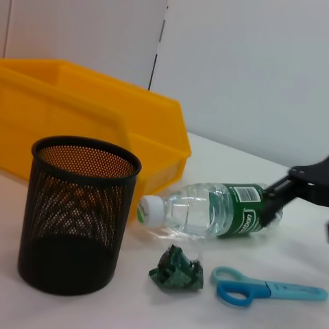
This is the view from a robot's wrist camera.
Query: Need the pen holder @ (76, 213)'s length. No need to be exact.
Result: close to 13 cm
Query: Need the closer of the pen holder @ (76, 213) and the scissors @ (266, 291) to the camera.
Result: The pen holder.
